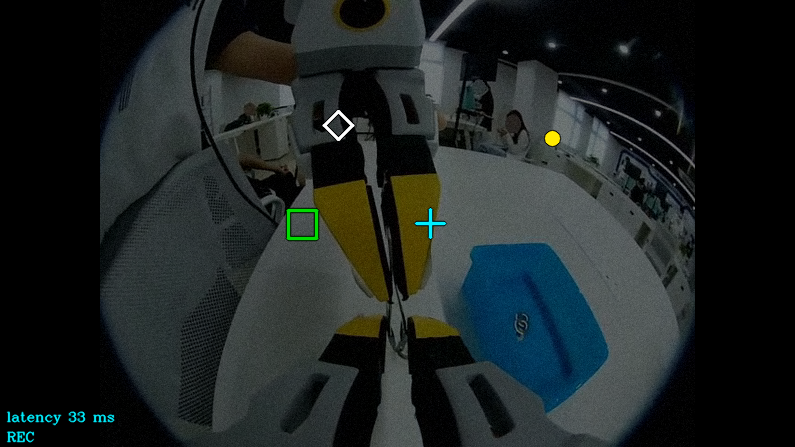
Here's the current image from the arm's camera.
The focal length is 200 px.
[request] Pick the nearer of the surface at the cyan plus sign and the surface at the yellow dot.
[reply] The surface at the cyan plus sign
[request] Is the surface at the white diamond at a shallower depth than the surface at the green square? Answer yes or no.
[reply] Yes
